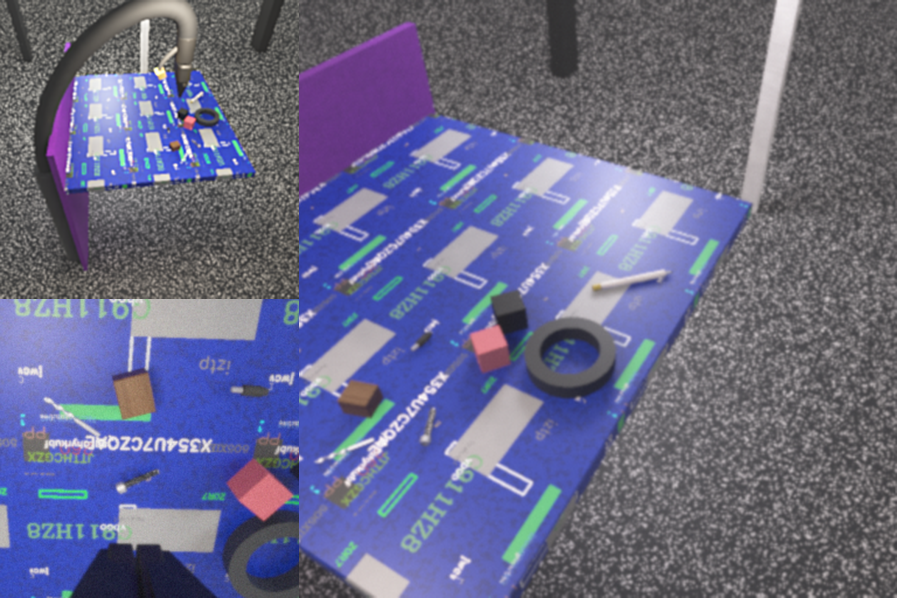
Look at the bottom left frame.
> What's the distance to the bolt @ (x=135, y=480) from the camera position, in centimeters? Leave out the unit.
37.8
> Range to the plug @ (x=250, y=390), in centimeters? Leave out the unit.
35.6
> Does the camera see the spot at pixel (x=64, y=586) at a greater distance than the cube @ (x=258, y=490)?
Yep.
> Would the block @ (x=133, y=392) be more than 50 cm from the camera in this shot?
Nope.
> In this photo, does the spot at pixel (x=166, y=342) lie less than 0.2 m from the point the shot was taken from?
Nope.
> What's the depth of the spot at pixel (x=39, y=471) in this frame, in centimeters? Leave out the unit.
36.9
